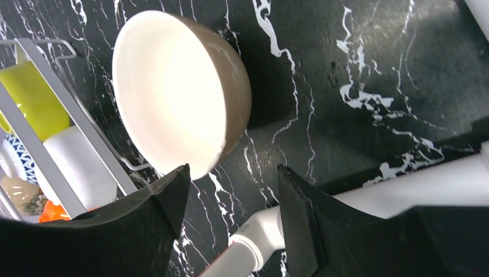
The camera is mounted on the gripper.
Horizontal direction the white bowl at (182, 89) must be moved in the image to align with the gripper: right.
In the photo, the white bowl at (182, 89) appears, relative to the rack at (27, 53), more to the right.
